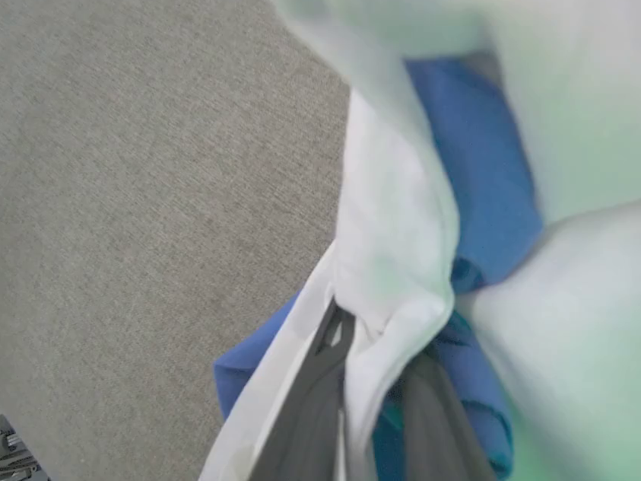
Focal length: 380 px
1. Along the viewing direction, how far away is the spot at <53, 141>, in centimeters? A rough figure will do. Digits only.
21
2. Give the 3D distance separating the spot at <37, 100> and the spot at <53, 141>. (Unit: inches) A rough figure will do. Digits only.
1
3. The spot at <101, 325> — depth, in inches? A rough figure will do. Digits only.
7
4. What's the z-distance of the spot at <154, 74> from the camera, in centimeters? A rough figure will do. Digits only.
19
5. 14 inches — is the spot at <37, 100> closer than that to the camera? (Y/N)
Y
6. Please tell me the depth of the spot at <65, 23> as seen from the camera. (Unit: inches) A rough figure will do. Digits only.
8
